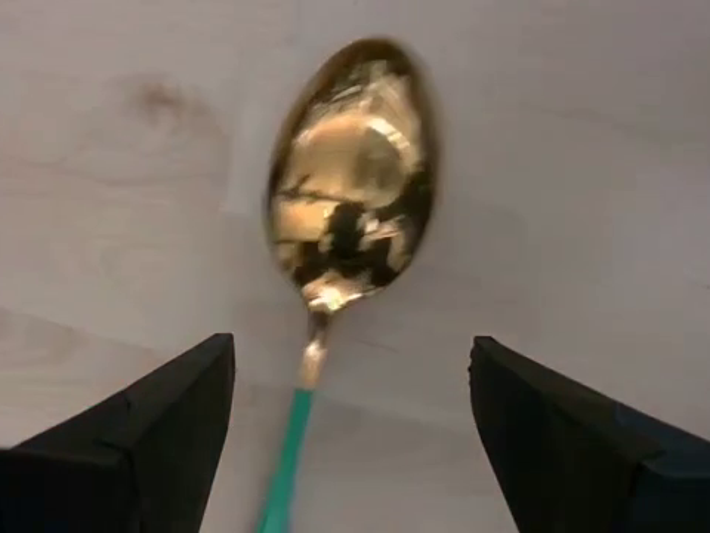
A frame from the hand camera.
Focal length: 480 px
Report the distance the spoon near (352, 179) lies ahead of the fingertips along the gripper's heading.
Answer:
1.8 cm.
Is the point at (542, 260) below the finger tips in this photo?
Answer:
No.
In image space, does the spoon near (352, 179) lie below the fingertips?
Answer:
No.
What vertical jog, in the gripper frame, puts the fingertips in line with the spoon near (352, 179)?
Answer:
3.6 cm up.
